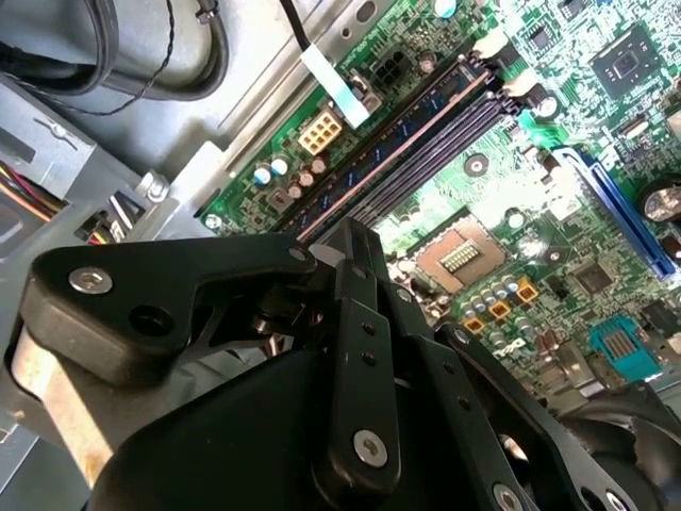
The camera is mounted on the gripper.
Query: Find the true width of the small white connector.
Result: 0.5 in
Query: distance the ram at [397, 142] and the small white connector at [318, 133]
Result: 1.5 in
